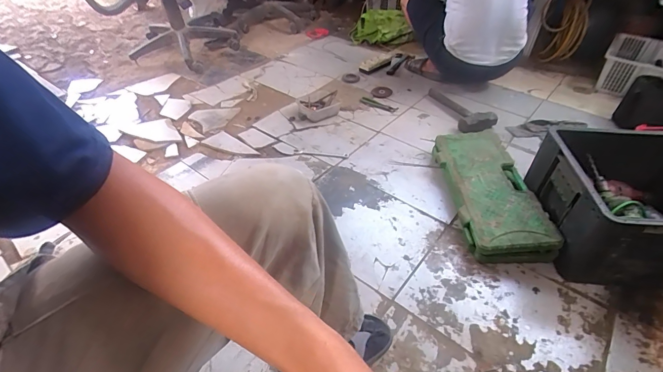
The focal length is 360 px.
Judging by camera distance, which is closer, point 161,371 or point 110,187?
point 110,187

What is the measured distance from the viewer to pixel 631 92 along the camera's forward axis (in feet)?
4.207

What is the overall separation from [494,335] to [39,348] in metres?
0.760

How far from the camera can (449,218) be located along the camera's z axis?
1.009m

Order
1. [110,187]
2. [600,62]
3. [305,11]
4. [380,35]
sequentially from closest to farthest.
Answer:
1. [110,187]
2. [600,62]
3. [380,35]
4. [305,11]

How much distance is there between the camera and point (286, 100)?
59.25 inches

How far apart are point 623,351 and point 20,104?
100.1cm

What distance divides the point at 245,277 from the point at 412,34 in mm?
1790

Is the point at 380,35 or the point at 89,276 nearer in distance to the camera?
the point at 89,276

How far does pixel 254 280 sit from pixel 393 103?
133.1 centimetres

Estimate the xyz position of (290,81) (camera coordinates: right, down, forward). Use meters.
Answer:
(-0.193, -0.496, 1.688)

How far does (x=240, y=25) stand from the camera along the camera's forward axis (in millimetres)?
2007

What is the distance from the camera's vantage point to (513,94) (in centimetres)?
153.8

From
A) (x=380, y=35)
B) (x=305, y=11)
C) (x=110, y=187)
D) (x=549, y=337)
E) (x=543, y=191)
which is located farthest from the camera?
(x=305, y=11)

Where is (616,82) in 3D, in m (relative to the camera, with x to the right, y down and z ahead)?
(1.175, -0.427, 1.467)

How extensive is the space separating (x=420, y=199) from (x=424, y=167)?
0.508 feet

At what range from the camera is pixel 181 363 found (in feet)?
1.013

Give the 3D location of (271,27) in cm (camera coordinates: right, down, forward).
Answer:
(-36.3, -96.8, 216.8)

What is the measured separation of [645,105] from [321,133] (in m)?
1.138

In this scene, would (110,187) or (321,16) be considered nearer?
(110,187)

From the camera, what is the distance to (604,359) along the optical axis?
70.6 centimetres

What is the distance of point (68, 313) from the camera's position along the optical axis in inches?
10.90

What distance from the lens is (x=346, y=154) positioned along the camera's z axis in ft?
3.958
